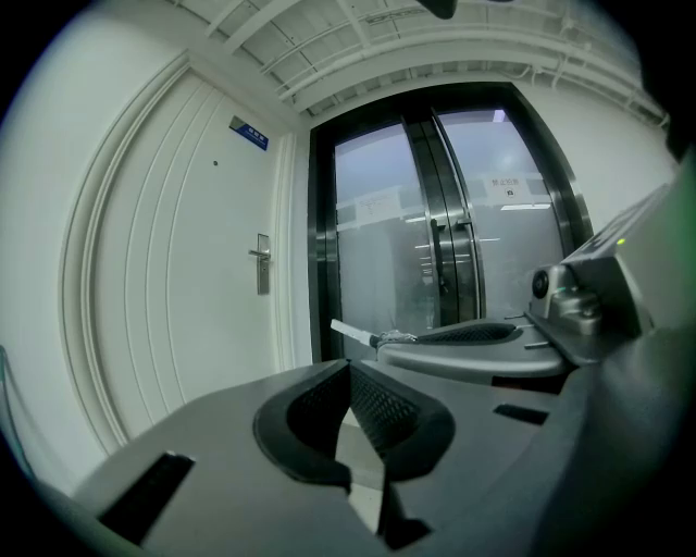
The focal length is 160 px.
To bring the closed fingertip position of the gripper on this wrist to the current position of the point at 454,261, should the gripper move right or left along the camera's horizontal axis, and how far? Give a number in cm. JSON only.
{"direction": "right", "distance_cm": 56.9}

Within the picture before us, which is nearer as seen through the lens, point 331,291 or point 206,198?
point 206,198

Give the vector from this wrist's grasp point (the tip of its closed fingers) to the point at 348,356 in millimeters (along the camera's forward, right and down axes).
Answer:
(1010, -11, 512)

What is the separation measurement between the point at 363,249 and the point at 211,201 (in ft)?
2.927

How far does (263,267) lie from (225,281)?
22.3cm

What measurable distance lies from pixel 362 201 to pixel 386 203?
0.179 metres

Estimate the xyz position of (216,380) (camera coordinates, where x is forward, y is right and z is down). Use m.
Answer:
(0.516, -0.559, 0.433)

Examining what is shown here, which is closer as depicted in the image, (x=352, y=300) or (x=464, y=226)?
(x=464, y=226)

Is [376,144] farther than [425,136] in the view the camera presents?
Yes

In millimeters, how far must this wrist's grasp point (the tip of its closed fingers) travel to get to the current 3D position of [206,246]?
777

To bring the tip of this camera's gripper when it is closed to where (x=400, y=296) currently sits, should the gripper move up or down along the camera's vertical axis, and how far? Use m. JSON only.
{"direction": "down", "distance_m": 0.057}

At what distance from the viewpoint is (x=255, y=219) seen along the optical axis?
2.580 feet

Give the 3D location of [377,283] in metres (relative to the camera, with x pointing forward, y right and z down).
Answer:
(1.032, 0.184, 0.033)

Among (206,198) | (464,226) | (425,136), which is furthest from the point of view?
(425,136)

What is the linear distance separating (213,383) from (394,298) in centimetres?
102.0

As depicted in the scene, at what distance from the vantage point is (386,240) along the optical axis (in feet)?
3.332

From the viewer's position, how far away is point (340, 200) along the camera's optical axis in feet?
3.872

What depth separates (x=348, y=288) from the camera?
1.121 meters

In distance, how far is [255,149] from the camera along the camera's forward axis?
29.69 inches

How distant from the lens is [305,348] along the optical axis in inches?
39.88

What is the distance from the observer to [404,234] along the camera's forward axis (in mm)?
968

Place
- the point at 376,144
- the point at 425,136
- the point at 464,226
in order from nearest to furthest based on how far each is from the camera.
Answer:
the point at 464,226 < the point at 425,136 < the point at 376,144

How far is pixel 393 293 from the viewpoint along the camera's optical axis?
0.986 m

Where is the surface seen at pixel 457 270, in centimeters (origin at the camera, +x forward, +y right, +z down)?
(80.5, 59.4, -4.3)

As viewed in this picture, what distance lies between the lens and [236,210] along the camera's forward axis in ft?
2.251

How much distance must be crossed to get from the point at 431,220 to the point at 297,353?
110.2 cm

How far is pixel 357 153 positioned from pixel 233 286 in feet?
4.249
